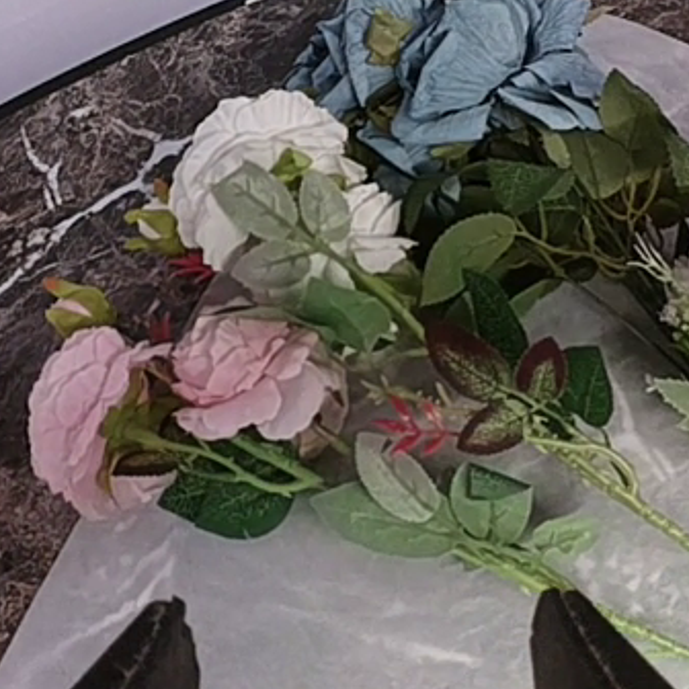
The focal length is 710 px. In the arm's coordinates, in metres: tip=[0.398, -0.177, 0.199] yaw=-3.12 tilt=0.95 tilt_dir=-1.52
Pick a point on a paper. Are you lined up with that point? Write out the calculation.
Paper: at (333, 644)
Where the gripper would land if lowered straight down: (383, 631)
Gap right in the picture ≈ -0.019 m
Gap up in the picture ≈ -0.005 m
Picture right, in the arm's axes = (cos(yaw), sin(yaw)) = (cos(-3.12), sin(-3.12)) = (-1.000, -0.022)
Picture up, in the arm's axes = (-sin(yaw), cos(yaw)) = (0.022, -1.000)
Move = gap right × picture right + gap up × picture up = -0.019 × (-1.000, -0.022) + (-0.005) × (0.022, -1.000) = (0.019, 0.005) m
Goal = tip + move = (0.398, -0.177) + (0.019, 0.005) = (0.417, -0.172) m
Length of the move = √(0.019² + 0.005²) = 0.01965 m
Lined up (within 0.02 m)? 0.01965 < 0.02, so yes
